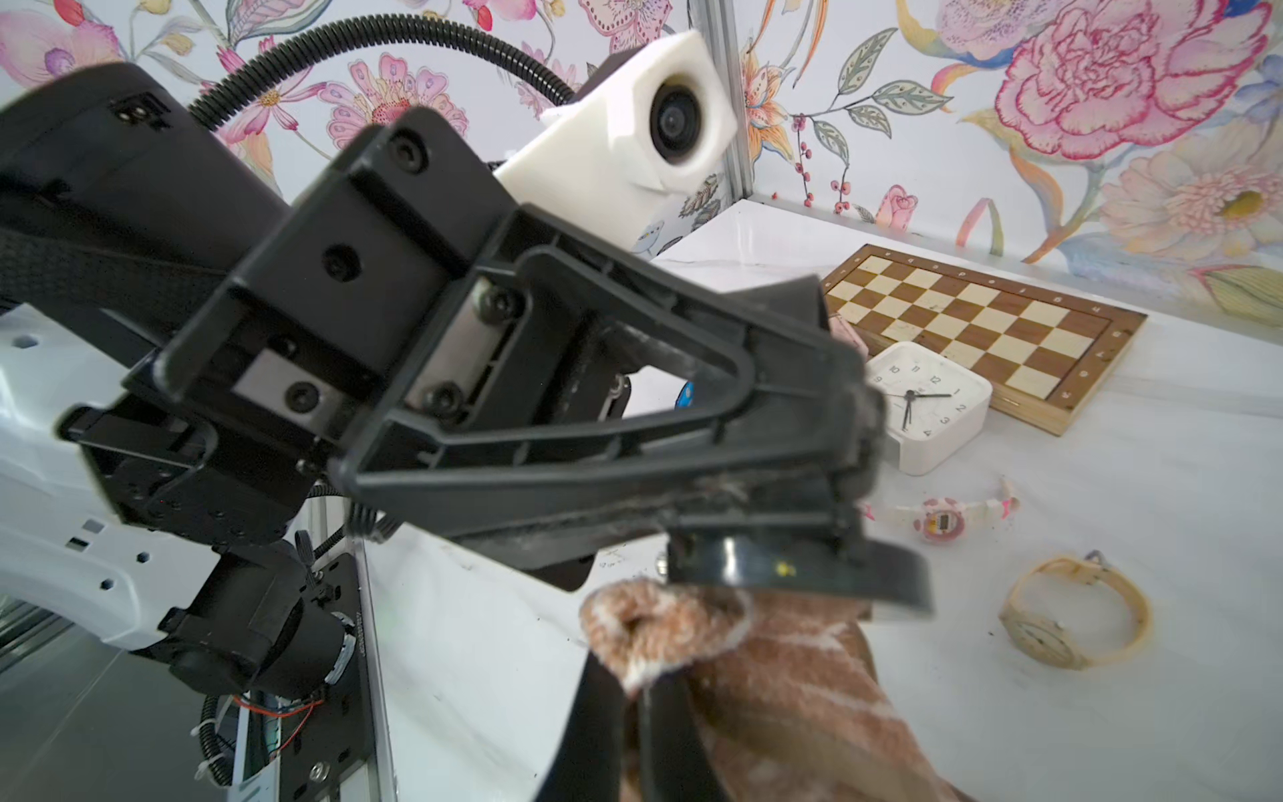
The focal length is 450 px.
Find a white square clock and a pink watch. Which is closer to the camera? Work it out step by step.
White square clock: at (927, 402), depth ≈ 36.0 cm
Pink watch: at (937, 516), depth ≈ 31.3 cm
Depths: 31.3 < 36.0
Closer to the camera: pink watch
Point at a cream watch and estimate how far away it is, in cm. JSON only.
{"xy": [1074, 609], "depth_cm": 27.3}
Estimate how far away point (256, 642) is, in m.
0.31
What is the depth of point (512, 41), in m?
0.56
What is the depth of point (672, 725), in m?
0.07
